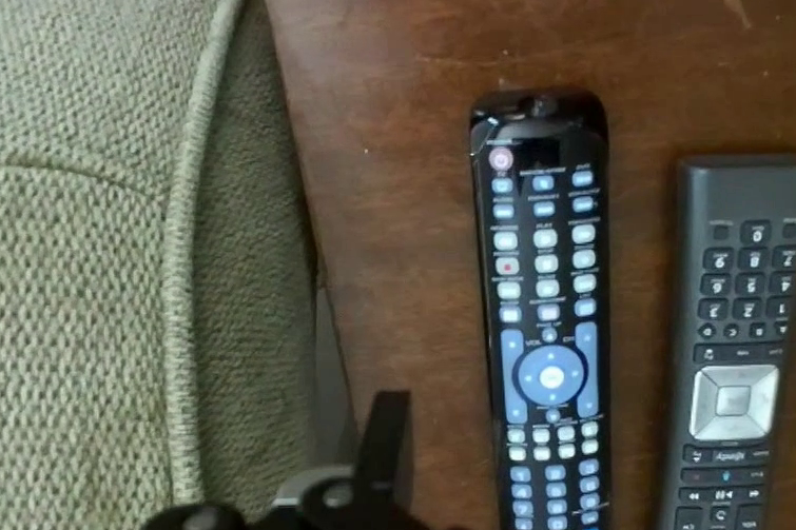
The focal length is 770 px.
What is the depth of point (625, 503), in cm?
35.8
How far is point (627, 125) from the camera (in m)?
0.292
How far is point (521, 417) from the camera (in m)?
0.305
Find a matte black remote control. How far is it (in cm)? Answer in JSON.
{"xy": [540, 129], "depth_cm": 26.7}
